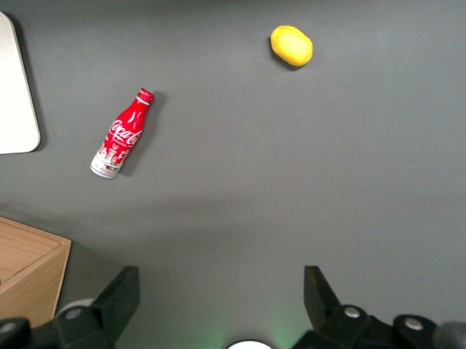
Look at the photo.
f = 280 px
### wondering how long the bottle is
A rough figure will do. Reply in plain English.
I'd guess 8 inches.

### Can you tell whether the bottle is broader than 1 inch?
yes

### From this vantage point, how far off is the bottle? A rough figure will do. Reply in plain English.
Its depth is about 21 inches.

